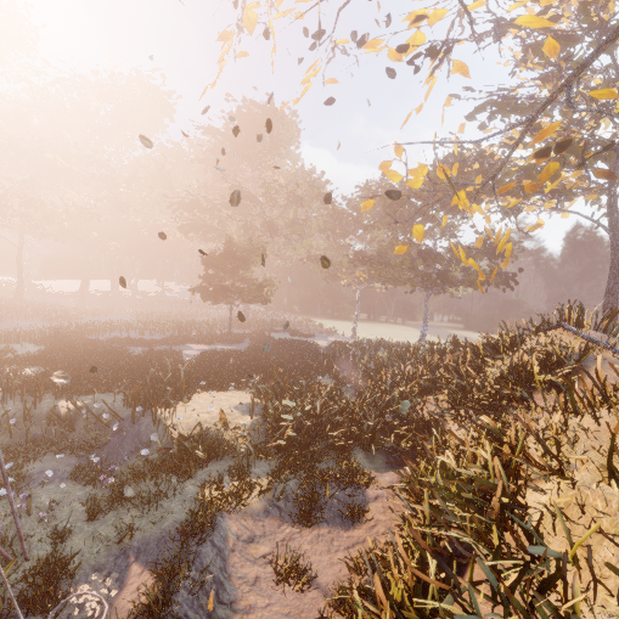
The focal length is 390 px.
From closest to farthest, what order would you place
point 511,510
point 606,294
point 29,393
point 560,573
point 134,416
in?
point 560,573 → point 511,510 → point 134,416 → point 29,393 → point 606,294

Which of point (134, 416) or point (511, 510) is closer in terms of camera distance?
point (511, 510)

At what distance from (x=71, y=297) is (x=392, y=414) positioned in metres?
68.1

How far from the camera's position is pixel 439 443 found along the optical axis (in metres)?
12.6

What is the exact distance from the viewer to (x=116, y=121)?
53116mm

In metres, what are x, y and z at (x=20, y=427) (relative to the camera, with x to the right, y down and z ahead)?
(-10.37, 4.20, 13.45)

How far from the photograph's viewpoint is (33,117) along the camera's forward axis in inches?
2117

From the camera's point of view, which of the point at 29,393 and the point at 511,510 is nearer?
the point at 511,510

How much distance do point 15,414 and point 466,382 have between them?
51.2ft

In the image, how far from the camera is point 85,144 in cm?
5273

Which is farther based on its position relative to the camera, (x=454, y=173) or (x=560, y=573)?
(x=454, y=173)

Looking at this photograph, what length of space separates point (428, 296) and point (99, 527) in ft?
123

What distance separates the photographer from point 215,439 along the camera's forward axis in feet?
42.2

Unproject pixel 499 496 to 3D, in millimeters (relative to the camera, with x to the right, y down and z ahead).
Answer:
(2857, 2832, 6234)

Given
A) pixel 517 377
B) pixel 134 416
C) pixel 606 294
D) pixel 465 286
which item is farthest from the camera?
pixel 465 286

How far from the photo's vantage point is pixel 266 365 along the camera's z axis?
23644 millimetres

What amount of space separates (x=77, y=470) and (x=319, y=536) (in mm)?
7681

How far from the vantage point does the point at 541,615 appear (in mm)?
4341

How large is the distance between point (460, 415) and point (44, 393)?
15.7 meters

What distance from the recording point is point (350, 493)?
11.1 meters

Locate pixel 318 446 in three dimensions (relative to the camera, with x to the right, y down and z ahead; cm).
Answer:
(23, 438, 1271)

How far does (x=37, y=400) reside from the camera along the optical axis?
14.6 metres

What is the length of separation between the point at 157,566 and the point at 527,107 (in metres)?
29.5
